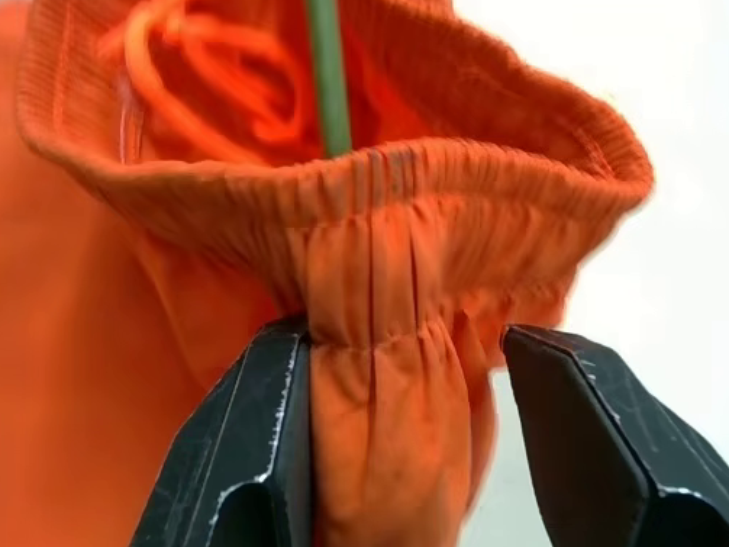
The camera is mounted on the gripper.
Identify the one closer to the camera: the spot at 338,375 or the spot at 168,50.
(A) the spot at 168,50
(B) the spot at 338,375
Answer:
B
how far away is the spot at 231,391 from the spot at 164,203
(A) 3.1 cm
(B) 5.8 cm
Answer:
A
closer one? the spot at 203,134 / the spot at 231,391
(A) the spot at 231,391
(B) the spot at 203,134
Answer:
A
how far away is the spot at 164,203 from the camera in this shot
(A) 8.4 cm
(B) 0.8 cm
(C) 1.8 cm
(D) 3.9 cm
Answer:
A
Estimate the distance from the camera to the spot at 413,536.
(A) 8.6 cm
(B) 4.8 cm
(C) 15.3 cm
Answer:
A
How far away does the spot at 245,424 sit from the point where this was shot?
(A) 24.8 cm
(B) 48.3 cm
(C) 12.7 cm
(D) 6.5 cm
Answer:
D
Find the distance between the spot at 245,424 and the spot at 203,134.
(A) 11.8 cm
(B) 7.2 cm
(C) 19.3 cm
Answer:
B
